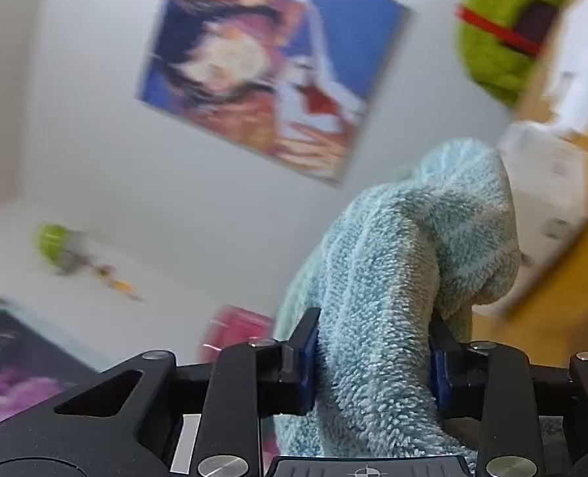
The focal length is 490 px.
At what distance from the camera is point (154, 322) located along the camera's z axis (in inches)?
78.27

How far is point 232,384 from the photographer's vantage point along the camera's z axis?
0.269 ft

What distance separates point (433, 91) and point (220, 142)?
0.838 metres

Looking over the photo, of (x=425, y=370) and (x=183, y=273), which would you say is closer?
(x=425, y=370)

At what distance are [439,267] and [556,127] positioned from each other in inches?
15.65

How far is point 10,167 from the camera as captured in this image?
2.237 metres

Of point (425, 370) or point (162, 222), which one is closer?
point (425, 370)

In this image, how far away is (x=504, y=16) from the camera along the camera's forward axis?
1.227 metres

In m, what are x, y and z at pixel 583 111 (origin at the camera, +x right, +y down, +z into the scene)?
(0.263, -0.117, 0.383)

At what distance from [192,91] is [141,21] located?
39.1cm

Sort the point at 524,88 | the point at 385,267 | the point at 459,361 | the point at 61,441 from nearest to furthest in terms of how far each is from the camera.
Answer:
the point at 61,441, the point at 459,361, the point at 385,267, the point at 524,88

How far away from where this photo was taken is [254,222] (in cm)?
197.9

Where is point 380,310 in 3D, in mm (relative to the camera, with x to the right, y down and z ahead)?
(20, 17, 112)

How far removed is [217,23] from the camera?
5.625 feet

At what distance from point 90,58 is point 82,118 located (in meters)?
0.283

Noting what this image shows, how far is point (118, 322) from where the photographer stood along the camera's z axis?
1.927m

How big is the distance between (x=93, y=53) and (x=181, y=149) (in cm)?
62.5

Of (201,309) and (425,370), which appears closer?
(425,370)

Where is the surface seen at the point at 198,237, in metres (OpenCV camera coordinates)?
(-0.414, -0.001, 2.099)

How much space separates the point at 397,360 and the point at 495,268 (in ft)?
0.184

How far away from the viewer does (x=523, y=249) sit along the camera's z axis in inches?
13.46

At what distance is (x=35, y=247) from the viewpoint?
6.898 feet

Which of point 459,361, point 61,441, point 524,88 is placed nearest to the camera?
point 61,441
